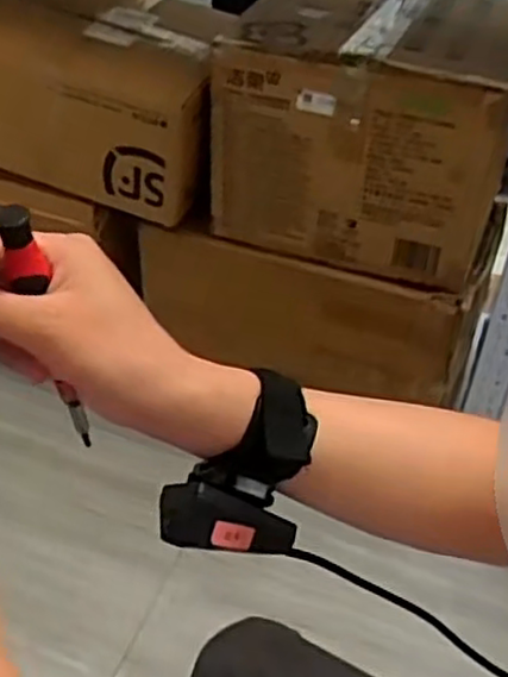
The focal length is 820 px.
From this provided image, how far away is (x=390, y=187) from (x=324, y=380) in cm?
36.2

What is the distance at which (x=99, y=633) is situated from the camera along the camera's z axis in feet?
3.984

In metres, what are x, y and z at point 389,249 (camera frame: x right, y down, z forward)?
(0.188, -0.124, 1.142)

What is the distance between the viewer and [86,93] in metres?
1.098

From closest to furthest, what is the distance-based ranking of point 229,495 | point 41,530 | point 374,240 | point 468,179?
point 229,495, point 468,179, point 374,240, point 41,530

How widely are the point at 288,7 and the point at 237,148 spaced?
10.69 inches

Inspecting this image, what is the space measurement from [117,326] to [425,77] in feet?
2.398

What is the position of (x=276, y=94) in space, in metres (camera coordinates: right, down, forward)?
(0.029, -0.315, 1.052)

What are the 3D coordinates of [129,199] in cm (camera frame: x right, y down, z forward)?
(-18.2, -20.3, 118.5)

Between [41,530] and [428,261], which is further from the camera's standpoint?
[41,530]

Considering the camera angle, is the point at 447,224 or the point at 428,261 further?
the point at 428,261

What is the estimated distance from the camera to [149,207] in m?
1.187

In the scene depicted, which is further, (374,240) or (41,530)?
(41,530)

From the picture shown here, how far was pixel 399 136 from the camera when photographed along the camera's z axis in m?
1.032

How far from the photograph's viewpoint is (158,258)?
1.237 meters

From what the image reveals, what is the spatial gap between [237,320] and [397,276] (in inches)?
10.14

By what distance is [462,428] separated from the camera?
46.0 centimetres

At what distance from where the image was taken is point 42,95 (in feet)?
3.668

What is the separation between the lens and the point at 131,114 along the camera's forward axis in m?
1.092

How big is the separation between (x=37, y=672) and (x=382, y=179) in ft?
2.709

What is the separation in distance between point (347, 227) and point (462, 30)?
33.5cm

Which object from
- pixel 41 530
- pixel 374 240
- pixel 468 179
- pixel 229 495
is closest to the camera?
pixel 229 495

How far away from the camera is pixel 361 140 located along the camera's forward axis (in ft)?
3.440
